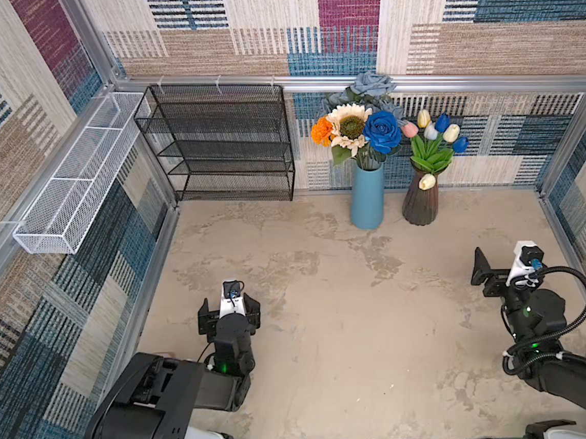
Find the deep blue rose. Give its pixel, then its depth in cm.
(384, 130), 70.6 cm
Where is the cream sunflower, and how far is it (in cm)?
(349, 126), 78.0 cm
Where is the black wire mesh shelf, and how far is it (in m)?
(222, 143), 1.130 m
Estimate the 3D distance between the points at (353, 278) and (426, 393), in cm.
33.7
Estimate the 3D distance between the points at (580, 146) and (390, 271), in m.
0.65
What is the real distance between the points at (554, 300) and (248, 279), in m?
0.72
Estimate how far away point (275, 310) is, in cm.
97.0
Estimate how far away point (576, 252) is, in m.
1.14
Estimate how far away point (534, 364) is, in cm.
65.3
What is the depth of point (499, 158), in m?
1.21
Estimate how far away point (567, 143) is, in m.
1.13
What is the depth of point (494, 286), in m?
0.78
